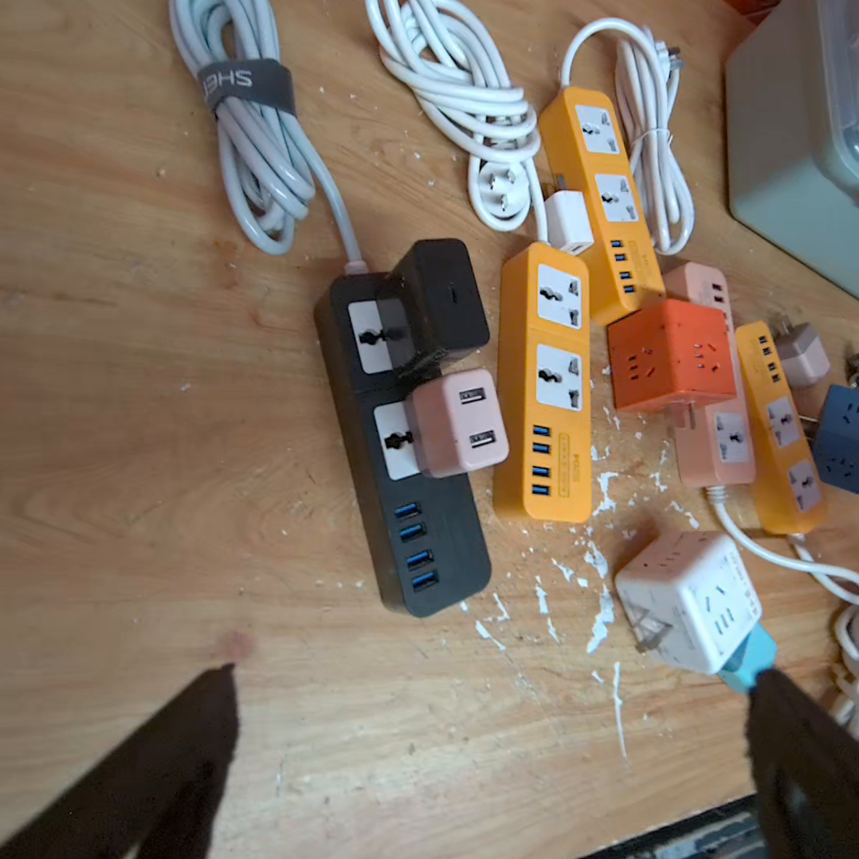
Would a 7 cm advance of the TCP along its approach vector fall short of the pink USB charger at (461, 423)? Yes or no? yes
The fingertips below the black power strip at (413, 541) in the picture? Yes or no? yes
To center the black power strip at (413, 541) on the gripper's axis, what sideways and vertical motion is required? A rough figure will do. 3 cm to the left; 8 cm down
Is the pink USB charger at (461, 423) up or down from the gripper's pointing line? down
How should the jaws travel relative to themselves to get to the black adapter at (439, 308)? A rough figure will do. 2 cm to the left; 1 cm up; 16 cm forward
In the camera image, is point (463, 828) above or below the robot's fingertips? below
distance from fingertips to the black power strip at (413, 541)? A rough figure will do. 16 cm
